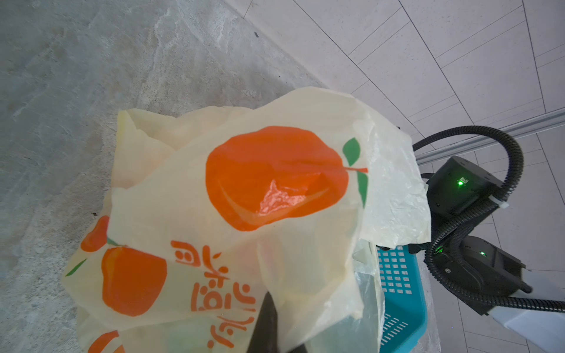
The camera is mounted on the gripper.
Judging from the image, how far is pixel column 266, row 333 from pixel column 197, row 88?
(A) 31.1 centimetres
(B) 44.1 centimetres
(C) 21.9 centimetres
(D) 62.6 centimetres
A
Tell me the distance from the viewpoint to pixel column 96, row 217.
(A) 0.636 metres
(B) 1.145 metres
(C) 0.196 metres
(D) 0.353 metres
C
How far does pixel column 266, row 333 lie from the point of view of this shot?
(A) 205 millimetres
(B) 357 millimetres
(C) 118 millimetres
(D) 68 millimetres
D
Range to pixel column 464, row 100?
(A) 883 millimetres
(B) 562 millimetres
B
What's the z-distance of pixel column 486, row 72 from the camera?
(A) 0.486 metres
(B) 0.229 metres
A
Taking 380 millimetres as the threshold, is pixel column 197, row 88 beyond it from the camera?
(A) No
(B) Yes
A
